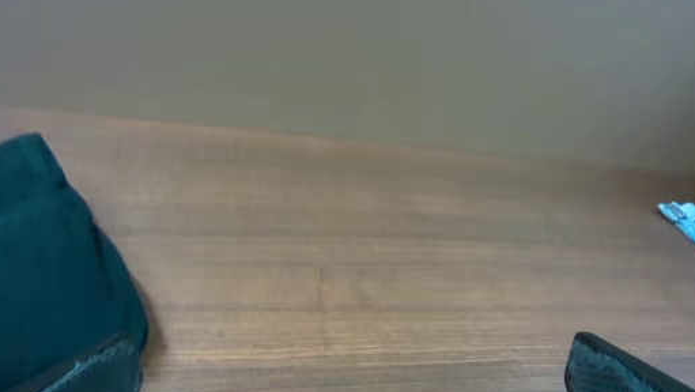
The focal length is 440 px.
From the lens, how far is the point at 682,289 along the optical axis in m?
0.459

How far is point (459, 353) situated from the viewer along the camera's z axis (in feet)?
1.090

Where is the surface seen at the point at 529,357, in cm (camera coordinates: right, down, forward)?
(14.3, 12.7, 34.1)

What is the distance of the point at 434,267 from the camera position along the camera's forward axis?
1.371ft

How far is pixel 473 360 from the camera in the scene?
1.081 ft

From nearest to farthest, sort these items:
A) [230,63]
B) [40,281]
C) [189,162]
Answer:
1. [40,281]
2. [189,162]
3. [230,63]

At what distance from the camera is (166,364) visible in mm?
283

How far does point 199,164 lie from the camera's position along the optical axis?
0.504m

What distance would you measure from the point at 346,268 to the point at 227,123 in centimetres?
29.9

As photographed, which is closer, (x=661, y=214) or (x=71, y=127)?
(x=71, y=127)

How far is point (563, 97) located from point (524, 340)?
1.401ft

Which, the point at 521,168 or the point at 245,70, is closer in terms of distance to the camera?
the point at 245,70

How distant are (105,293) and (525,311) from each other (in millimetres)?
330

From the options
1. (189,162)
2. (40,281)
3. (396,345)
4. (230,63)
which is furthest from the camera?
(230,63)

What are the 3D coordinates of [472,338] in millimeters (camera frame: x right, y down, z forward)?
(100, 113, 348)

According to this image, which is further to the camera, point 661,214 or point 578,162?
point 578,162

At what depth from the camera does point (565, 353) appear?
35.2 cm

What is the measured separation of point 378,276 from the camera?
15.43 inches

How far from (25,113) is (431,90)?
0.508m

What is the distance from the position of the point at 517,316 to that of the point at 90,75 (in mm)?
538

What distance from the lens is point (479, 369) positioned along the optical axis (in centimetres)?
32.3

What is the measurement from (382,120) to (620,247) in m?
0.340

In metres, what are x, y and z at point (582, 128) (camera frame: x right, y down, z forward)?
(0.368, -0.105, 0.679)
